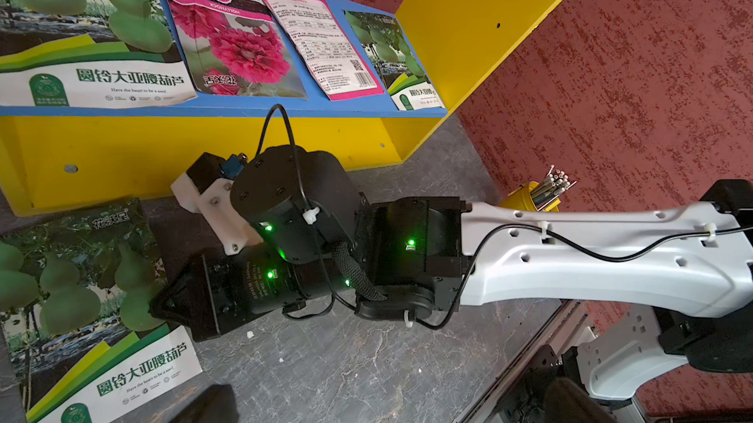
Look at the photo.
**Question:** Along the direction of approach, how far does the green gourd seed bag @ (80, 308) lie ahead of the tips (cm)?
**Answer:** 15.9 cm

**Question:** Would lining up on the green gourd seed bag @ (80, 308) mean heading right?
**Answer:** no

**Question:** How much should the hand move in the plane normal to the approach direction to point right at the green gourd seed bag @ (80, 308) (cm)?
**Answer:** 27.4 cm left / 11.2 cm down

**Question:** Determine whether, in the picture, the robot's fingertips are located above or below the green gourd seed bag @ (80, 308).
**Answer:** below

